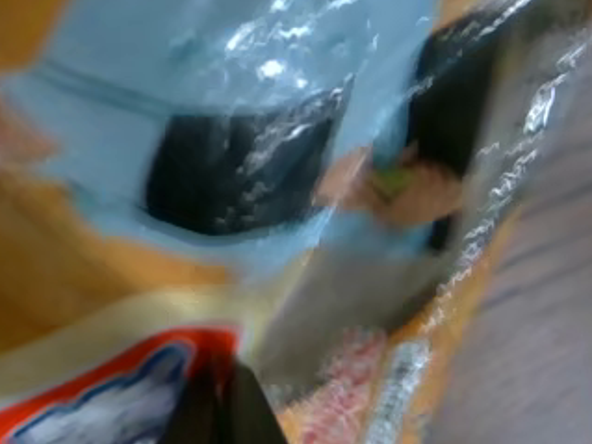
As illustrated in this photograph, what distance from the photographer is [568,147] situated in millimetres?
116

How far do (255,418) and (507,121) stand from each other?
0.213 ft

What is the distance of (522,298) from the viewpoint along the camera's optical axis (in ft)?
0.442

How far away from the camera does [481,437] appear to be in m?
0.158

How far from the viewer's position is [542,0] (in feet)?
0.314

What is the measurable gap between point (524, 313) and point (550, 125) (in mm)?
45

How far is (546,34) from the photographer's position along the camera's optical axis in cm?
10.0

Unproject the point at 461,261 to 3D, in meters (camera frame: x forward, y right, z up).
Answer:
(0.118, 0.030, -0.007)

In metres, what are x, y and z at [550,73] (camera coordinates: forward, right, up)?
(0.104, 0.042, 0.025)

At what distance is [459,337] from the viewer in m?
0.134

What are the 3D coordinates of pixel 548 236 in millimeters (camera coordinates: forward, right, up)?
(127, 50, -3)

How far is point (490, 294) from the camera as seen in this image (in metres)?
0.131

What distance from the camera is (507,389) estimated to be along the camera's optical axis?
0.151 m

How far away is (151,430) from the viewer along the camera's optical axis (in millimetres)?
100
